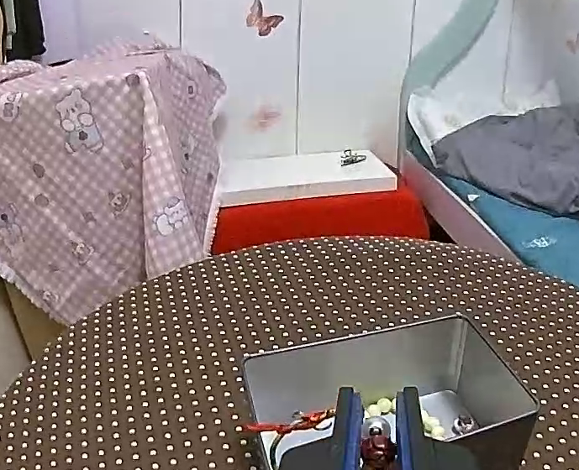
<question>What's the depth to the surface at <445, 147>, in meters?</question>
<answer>About 1.54 m.</answer>
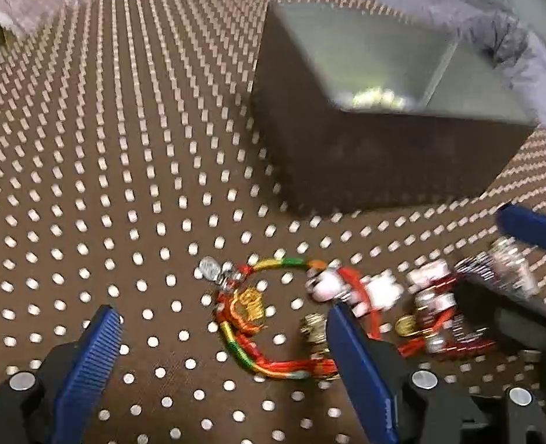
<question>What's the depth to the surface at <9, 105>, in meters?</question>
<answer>About 0.17 m.</answer>
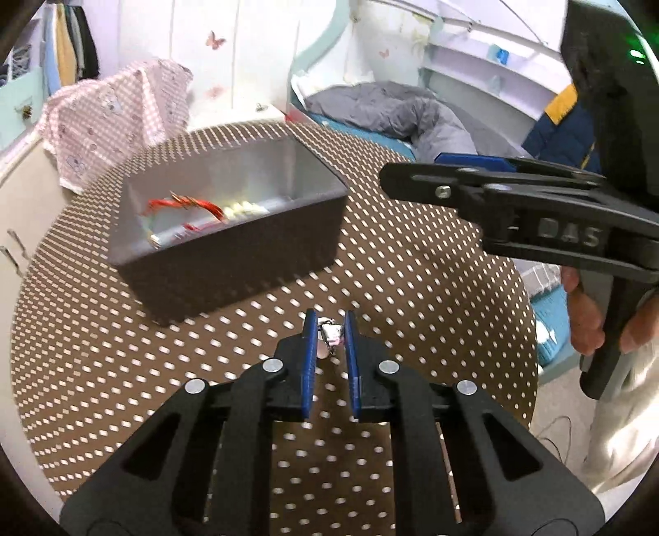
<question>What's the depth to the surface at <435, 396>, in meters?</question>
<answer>About 0.06 m.</answer>
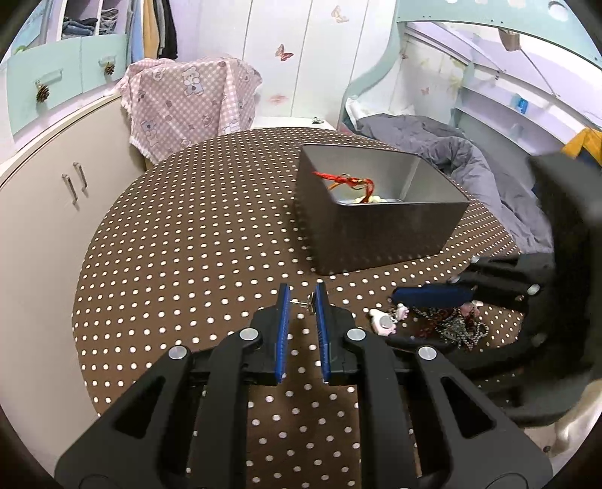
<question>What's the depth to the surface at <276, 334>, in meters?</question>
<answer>About 0.08 m.</answer>
